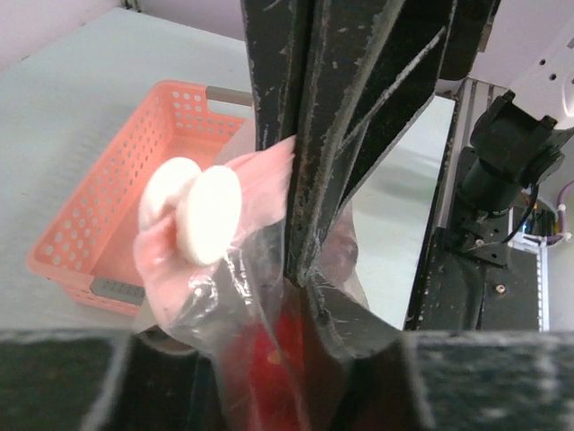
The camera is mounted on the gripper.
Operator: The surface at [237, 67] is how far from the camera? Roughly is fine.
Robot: Maybe 68cm.
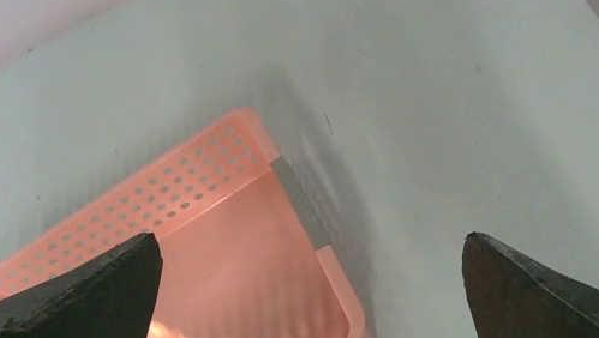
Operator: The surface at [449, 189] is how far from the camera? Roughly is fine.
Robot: Maybe 40cm.
